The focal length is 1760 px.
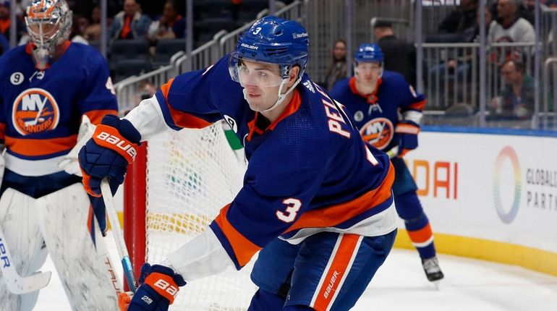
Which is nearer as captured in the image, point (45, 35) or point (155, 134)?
point (155, 134)

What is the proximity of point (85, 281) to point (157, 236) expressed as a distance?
988 mm

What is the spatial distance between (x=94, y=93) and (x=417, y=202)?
344 centimetres

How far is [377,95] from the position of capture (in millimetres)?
9044

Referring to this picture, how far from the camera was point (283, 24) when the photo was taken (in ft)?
13.2

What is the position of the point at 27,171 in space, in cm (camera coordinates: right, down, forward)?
(-85, 6, 599)

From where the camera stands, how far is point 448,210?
10804mm

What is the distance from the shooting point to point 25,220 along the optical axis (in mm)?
5876

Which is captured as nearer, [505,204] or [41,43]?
[41,43]

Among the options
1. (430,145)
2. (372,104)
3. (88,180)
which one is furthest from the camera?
(430,145)

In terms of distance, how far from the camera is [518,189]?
9884 millimetres

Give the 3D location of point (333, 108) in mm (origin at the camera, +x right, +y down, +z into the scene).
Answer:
(133, -114, 4236)

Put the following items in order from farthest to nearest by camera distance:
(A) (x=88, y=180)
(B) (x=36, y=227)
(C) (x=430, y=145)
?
(C) (x=430, y=145) > (B) (x=36, y=227) > (A) (x=88, y=180)

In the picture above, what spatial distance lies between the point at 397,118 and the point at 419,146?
186cm

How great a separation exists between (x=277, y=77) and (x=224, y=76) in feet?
1.84

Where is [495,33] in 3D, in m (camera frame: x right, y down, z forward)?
(1.37, -0.77, 11.08)

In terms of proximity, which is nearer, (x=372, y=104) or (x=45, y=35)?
(x=45, y=35)

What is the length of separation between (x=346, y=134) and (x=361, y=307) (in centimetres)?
415

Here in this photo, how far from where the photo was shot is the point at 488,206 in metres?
10.4

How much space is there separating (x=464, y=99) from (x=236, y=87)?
7.02 metres

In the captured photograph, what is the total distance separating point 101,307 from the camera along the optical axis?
5.89 metres

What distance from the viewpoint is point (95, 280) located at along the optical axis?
19.3ft

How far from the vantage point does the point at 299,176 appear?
12.7 ft
